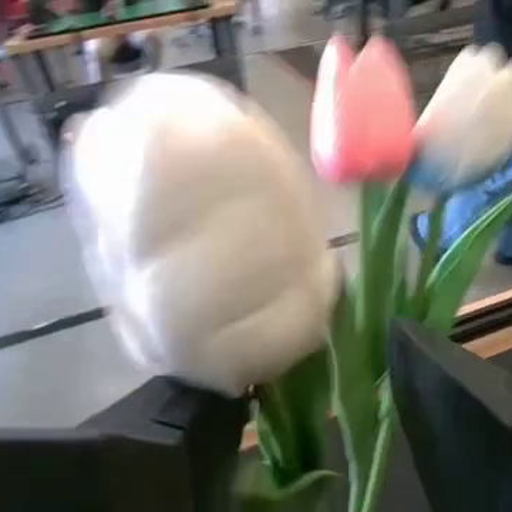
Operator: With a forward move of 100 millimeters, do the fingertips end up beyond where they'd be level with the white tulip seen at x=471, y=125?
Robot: yes
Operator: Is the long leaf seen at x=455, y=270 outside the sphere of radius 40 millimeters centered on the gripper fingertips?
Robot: yes
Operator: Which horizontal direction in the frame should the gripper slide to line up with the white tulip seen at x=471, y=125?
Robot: right
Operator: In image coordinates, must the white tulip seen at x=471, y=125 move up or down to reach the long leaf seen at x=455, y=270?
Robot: down
